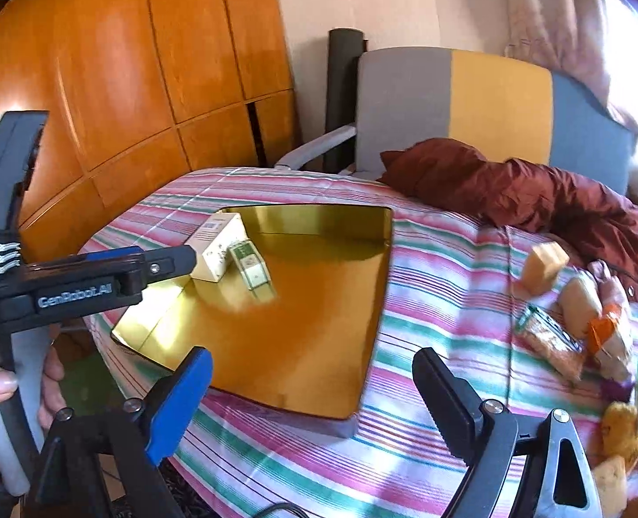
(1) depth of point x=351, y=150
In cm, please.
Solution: 110.2 centimeters.
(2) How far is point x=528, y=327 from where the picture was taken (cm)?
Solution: Close to 20.9 centimeters.
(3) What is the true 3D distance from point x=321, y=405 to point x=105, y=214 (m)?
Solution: 0.908 meters
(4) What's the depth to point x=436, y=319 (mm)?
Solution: I'd say 258 millimeters.
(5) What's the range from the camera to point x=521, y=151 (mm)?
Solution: Maybe 655 millimeters.
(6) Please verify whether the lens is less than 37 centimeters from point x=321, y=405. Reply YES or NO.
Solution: YES.
